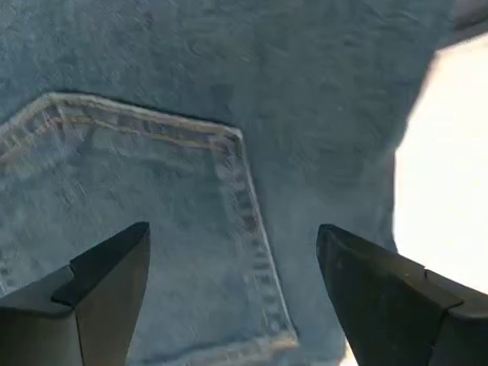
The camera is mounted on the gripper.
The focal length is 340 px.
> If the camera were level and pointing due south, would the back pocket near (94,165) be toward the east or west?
East
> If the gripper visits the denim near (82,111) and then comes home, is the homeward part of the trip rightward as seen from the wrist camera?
Yes
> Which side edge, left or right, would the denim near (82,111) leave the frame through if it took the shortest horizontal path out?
Left
